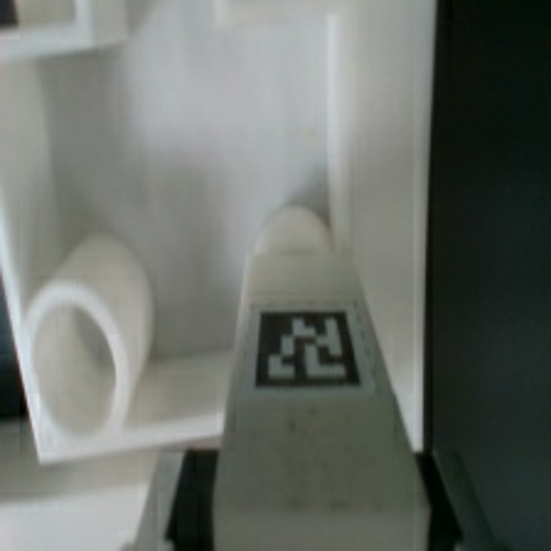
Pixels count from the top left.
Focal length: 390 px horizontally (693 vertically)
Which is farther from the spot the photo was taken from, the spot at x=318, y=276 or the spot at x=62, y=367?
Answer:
the spot at x=62, y=367
